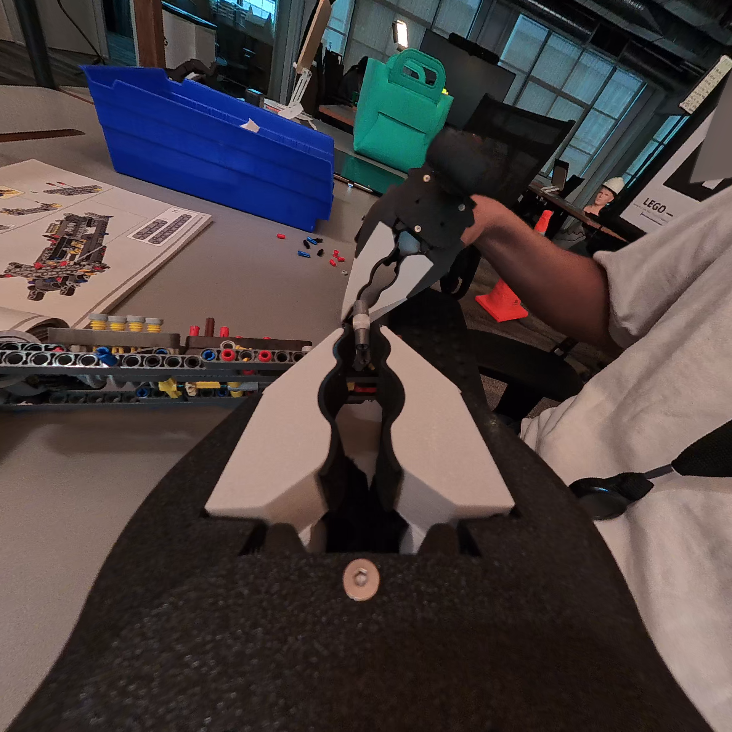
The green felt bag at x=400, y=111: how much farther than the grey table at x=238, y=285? Approximately 75.1 centimeters.
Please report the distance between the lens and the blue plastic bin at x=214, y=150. Somewhere near 38.9 centimeters.
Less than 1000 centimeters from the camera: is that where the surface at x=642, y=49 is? Yes.
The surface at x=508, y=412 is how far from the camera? Roughly 47.5 centimeters from the viewpoint.
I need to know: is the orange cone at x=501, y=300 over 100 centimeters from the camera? Yes.
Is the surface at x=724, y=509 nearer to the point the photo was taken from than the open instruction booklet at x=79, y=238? Yes.
